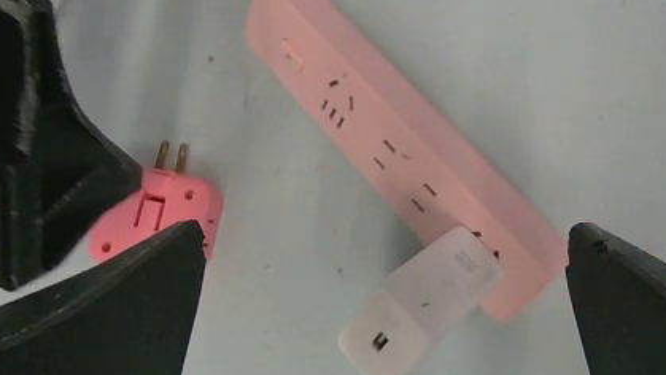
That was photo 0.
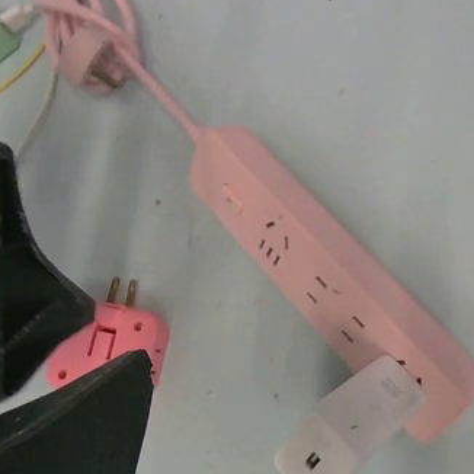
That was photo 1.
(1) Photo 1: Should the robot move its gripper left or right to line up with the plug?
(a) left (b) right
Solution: (b)
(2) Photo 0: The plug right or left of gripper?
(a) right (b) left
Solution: (a)
